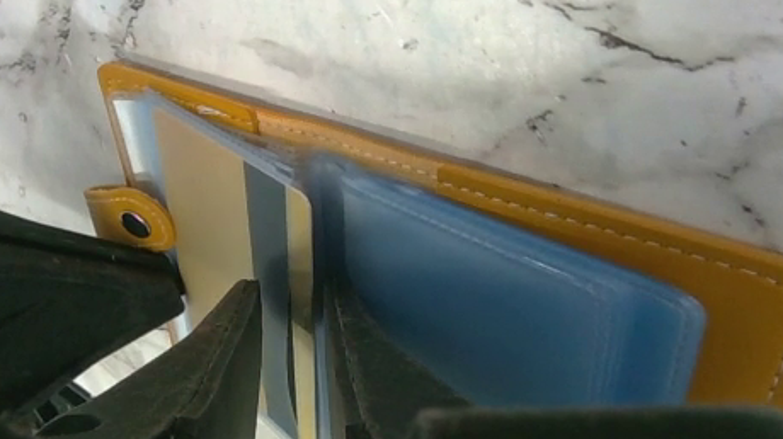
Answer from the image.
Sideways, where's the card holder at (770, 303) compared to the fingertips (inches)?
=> Right by 2.6 inches
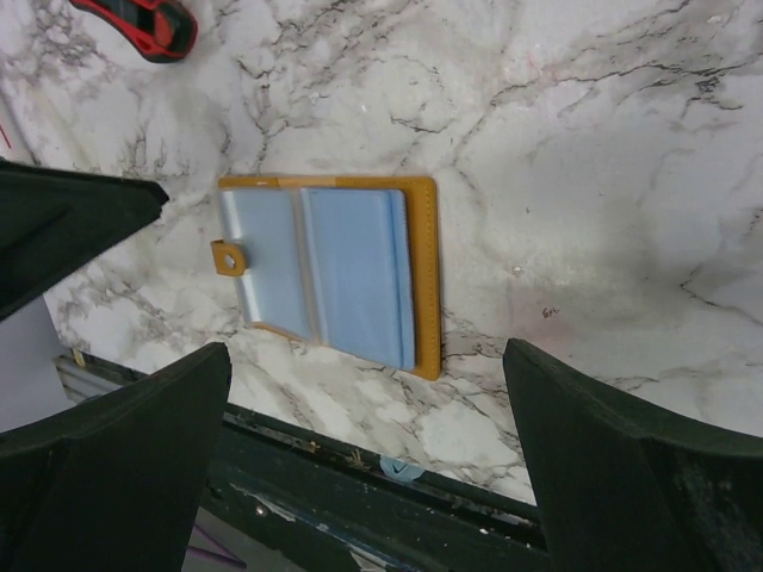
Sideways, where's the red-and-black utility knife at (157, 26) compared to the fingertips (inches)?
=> Left by 4.9 inches
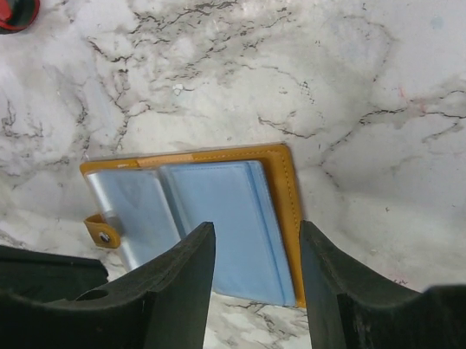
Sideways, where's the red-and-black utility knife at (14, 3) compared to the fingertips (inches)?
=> Left by 5.3 inches
